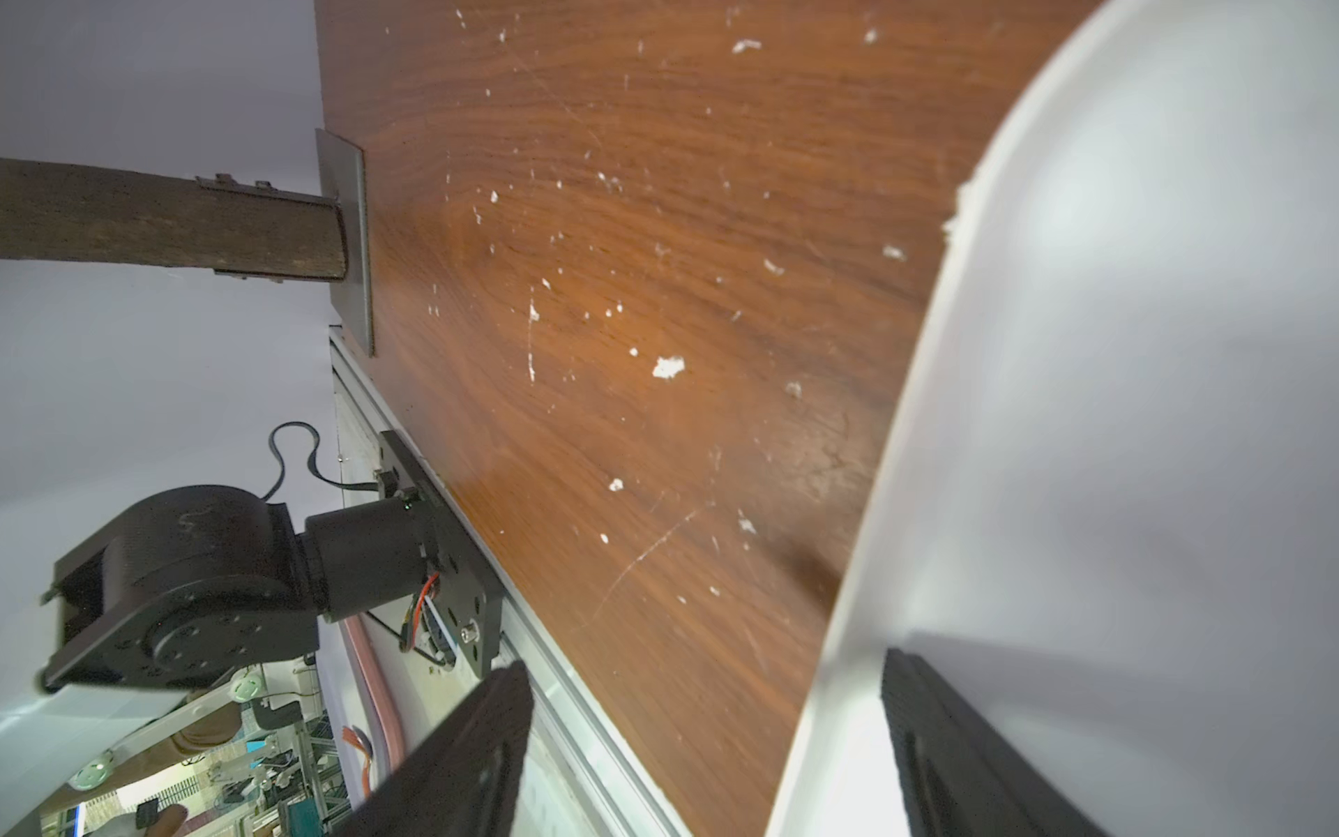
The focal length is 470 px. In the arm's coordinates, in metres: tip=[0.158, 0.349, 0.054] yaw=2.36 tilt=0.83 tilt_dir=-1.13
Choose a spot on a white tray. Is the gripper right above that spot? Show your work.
White tray: at (1124, 364)
Going straight down, the gripper lands at: (774, 616)
Offset right in the picture ≈ 0.055 m
Offset up in the picture ≈ 0.063 m
Picture right, in the arm's axes = (cos(yaw), sin(yaw)) = (cos(2.36), sin(2.36)) = (-0.710, 0.704)
Picture up, in the arm's axes = (-sin(yaw), cos(yaw)) = (-0.704, -0.710)
Move = offset right · picture right + offset up · picture up = 0.055 · (-0.710, 0.704) + 0.063 · (-0.704, -0.710) = (-0.083, -0.006) m
Target = tip + move = (0.158, 0.349) + (-0.083, -0.006) = (0.075, 0.343) m
Distance to move = √((-0.083)² + (-0.006)²) = 0.083 m
Lined up (within 0.02 m)? 0.083 ≥ 0.02, so no
